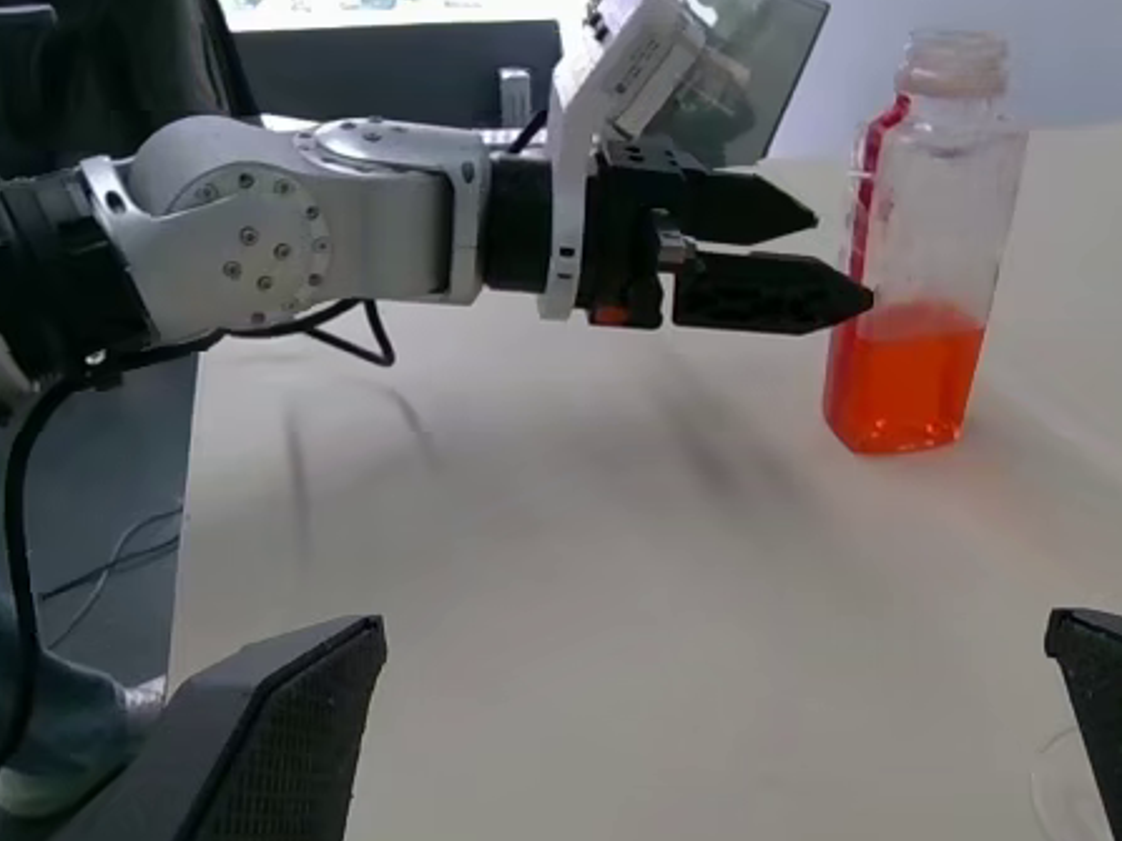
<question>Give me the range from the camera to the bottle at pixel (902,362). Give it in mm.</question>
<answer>390mm</answer>
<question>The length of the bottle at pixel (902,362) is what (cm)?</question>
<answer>15.8cm</answer>
